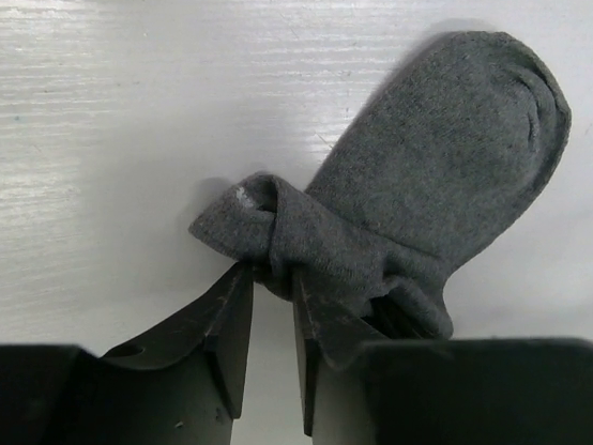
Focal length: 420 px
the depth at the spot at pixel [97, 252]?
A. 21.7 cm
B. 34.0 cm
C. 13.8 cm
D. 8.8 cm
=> C
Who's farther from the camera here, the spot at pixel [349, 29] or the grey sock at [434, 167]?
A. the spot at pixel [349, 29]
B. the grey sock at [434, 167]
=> B
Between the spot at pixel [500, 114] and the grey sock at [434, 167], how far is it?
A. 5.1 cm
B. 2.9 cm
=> B
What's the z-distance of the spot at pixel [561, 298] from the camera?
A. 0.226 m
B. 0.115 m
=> A
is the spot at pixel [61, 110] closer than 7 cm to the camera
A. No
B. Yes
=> A
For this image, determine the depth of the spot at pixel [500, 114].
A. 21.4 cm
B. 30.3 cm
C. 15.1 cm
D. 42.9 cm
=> C
